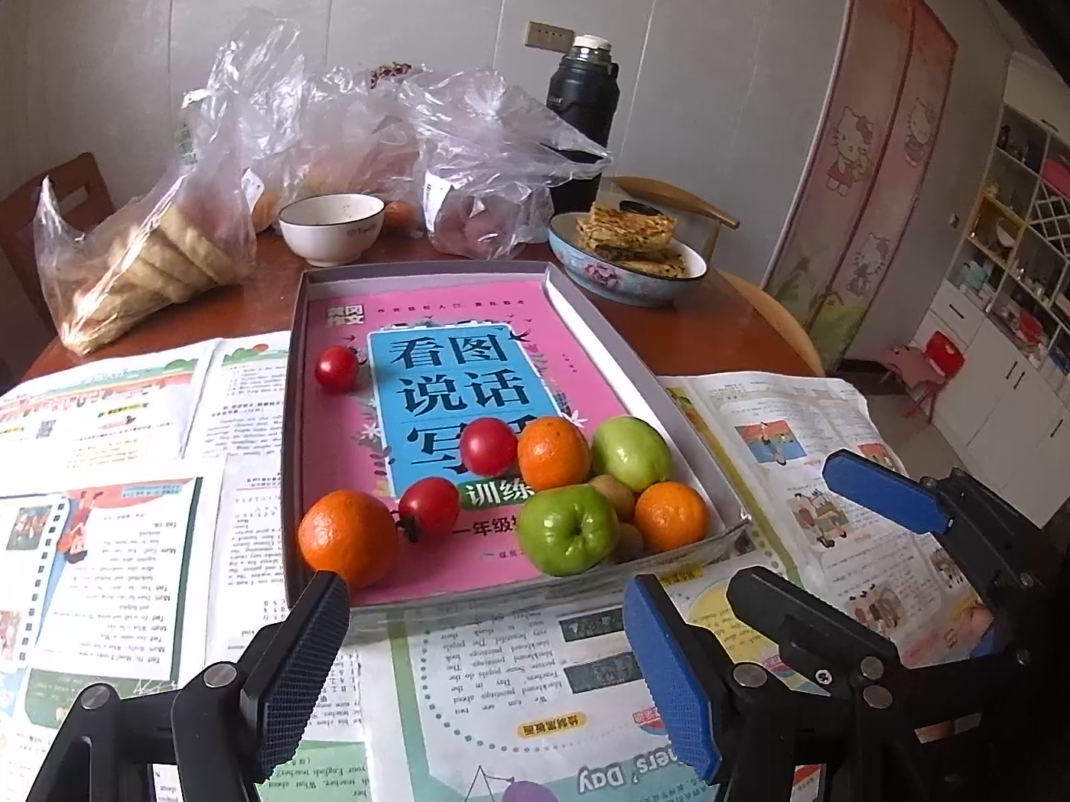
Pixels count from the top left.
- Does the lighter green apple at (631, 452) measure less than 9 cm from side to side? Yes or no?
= yes
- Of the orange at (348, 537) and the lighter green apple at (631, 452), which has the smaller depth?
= orange
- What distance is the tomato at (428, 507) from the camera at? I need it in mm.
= 213
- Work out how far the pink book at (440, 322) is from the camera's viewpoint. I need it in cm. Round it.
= 37
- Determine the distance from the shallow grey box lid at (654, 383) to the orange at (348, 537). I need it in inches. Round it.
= 9
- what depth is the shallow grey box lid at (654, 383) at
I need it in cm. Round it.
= 30
